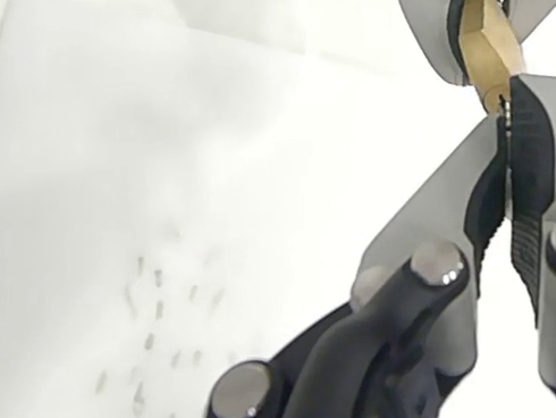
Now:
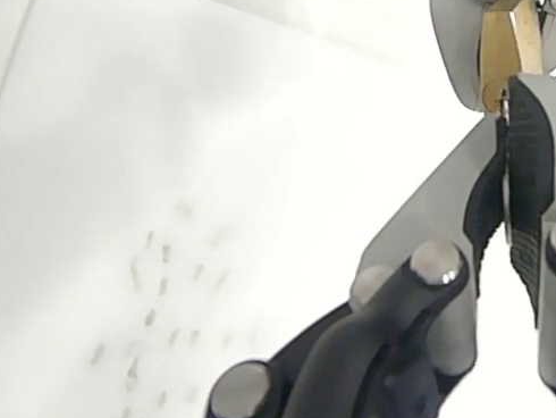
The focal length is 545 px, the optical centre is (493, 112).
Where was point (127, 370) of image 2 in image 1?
[133, 397]
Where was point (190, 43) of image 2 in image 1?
[159, 67]
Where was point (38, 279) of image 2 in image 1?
[33, 314]
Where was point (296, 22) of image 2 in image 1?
[266, 35]
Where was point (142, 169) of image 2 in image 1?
[125, 196]
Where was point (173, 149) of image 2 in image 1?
[154, 173]
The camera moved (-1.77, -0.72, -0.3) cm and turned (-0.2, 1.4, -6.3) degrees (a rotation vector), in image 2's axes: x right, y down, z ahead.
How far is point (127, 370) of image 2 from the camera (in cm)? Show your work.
Match in image 1: (133, 397)
Lens distortion: too large to triangulate
Depth ~ 23.3 cm
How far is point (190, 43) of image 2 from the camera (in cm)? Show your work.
Match in image 1: (159, 67)
Lens distortion: too large to triangulate
Depth ~ 23.7 cm
